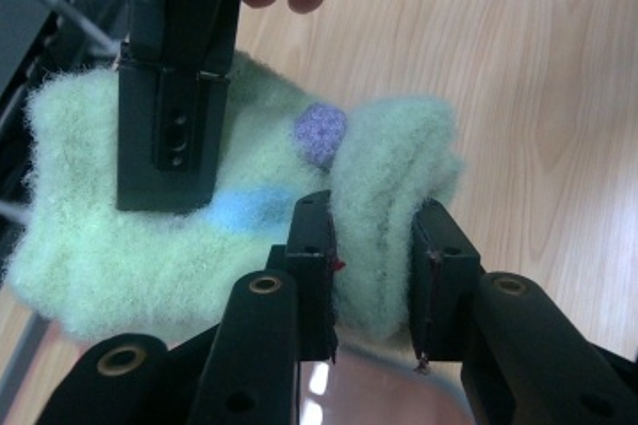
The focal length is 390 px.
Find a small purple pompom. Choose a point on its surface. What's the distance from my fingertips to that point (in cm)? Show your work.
Where the fingertips would meet: at (362, 238), depth ≈ 11.4 cm
Small purple pompom: at (323, 121), depth ≈ 10.0 cm
Forward = object depth − fingertip depth = 10.0 − 11.4 = -1.4 cm
Right of the fingertips ≈ -1.1 cm
Down from the fingertips ≈ -3.1 cm
Distance = √(forward² + right² + down²) = √((-1.4)² + (-1.1)² + (-3.1)²) = 3.6 cm
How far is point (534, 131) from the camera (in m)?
0.252
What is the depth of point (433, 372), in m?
0.222
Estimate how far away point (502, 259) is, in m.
0.233
